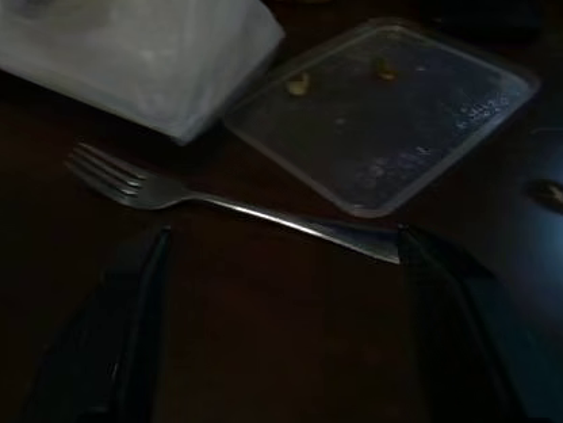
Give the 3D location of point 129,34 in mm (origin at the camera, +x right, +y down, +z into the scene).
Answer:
(-74, -86, 254)

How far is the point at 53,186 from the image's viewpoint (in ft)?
0.821

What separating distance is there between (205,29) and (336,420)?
0.179 metres

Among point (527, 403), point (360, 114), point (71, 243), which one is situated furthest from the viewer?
point (360, 114)

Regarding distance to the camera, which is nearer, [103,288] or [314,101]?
[103,288]

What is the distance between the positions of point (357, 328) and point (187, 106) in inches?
4.91

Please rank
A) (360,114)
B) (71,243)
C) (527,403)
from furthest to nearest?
1. (360,114)
2. (71,243)
3. (527,403)

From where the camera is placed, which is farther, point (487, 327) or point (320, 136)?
point (320, 136)

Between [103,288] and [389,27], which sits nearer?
[103,288]

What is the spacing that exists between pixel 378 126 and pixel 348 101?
0.084ft

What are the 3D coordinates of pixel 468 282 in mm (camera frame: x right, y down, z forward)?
(28, 11, 88)

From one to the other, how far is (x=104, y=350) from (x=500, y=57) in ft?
1.090

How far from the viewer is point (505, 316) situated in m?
0.082

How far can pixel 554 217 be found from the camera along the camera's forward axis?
9.87 inches

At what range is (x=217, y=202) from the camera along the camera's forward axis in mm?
246

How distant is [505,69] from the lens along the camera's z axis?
0.333 meters

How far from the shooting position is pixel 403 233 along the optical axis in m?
0.111

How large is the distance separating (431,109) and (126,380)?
0.870 ft

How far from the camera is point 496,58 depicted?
0.341 m

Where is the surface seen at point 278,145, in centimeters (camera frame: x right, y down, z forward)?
(-0.2, -3.3, 27.7)

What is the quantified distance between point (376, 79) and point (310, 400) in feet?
0.649

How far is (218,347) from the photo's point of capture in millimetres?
197

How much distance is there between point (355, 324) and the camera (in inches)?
8.14
